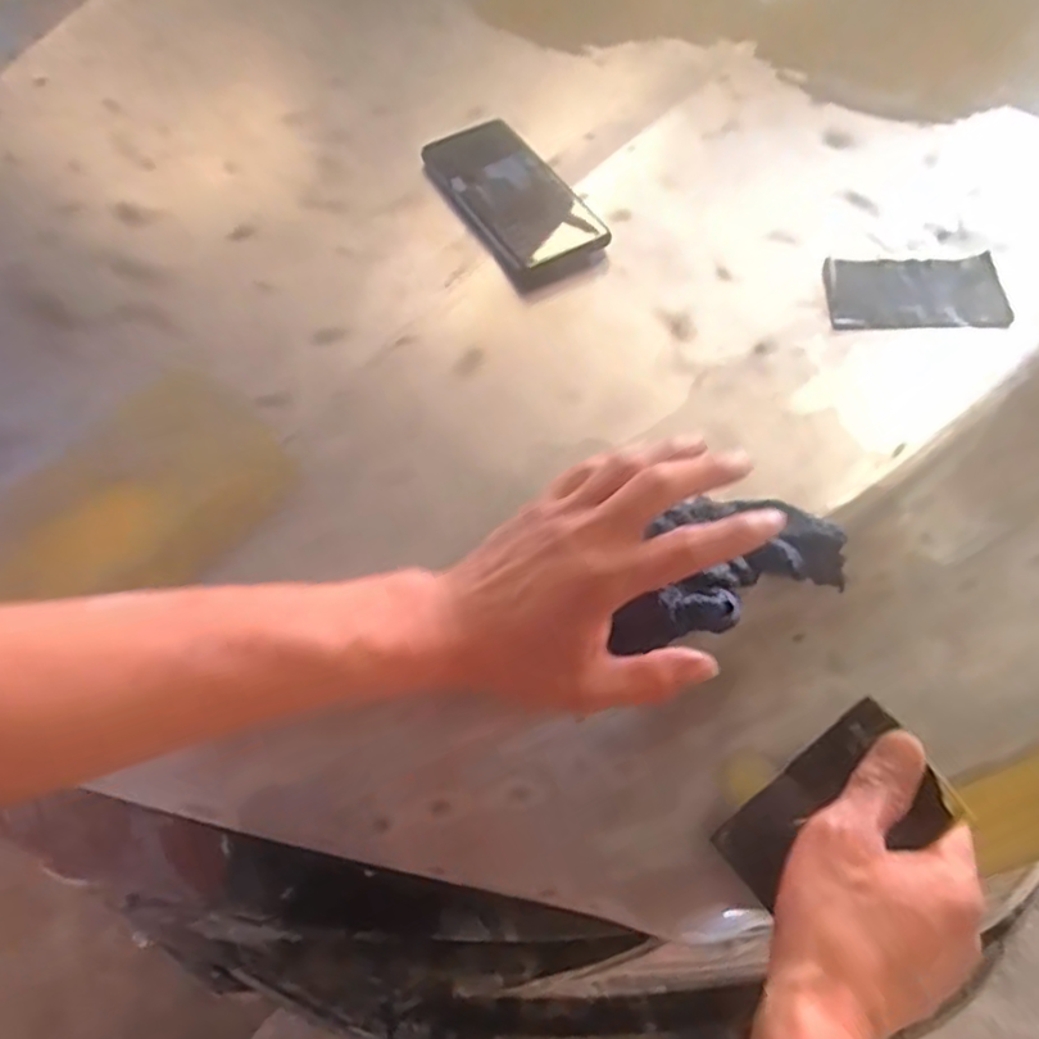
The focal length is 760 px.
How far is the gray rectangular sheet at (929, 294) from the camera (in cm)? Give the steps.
Opposite edges: (825, 297), (1004, 290)
Actual span across the line of sight: about 12.7 cm
Span in pixels = sqrt((1004 - 825)^2 + (297 - 290)^2) = 179 px
Depth = focal length * actual span / span in pixels = 760 * 12.7 / 179 = 53.9 cm
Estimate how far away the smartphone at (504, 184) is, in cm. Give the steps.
Opposite edges: (423, 147), (606, 245)
Actual span across the line of sight: about 16.0 cm
Span in pixels = sqrt((606 - 423)^2 + (245 - 147)^2) = 208 px
Depth = focal length * actual span / span in pixels = 760 * 16.0 / 208 = 58.5 cm
